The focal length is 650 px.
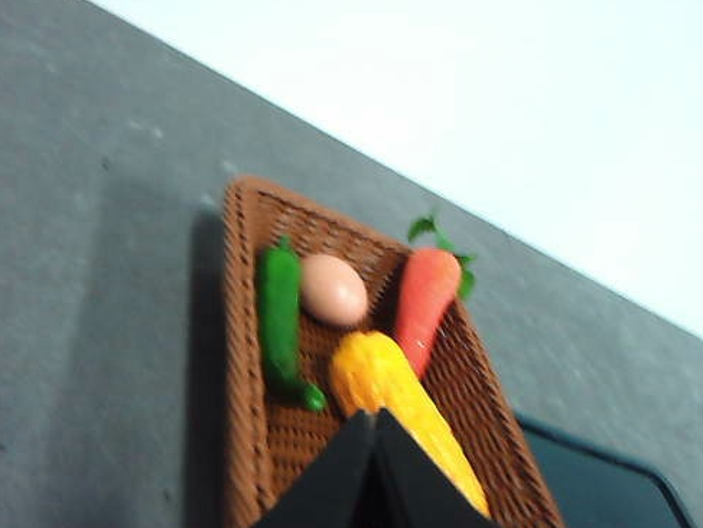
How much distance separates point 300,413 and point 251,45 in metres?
0.478

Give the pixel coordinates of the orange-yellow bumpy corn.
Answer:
(404, 411)

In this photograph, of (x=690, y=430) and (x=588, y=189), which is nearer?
(x=690, y=430)

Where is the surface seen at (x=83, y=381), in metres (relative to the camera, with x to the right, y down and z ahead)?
(-0.129, 0.057, 0.321)

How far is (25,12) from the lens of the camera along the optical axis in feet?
1.852

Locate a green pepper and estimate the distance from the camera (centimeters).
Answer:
[283,322], 38.4 centimeters

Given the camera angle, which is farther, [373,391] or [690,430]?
[690,430]

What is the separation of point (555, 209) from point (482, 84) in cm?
23.1

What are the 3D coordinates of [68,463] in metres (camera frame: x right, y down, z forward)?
(-0.121, 0.086, 0.286)

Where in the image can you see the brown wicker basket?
(249, 400)

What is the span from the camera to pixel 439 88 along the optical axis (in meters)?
0.788

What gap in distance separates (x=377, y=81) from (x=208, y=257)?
400 mm

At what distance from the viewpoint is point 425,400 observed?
14.63 inches

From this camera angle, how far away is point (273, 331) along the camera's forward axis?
0.375 m

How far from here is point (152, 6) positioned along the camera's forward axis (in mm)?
682

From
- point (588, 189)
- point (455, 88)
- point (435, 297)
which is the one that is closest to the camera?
point (435, 297)

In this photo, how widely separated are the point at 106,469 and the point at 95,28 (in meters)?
0.469

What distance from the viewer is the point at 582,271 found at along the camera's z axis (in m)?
0.994

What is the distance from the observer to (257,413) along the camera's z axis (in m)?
0.281

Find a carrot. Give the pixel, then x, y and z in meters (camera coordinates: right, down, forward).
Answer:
(423, 303), at (0.051, 0.028, 0.456)

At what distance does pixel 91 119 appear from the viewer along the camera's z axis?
0.503m

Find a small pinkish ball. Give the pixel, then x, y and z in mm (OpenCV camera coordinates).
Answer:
[331, 290], at (-13, 18, 431)
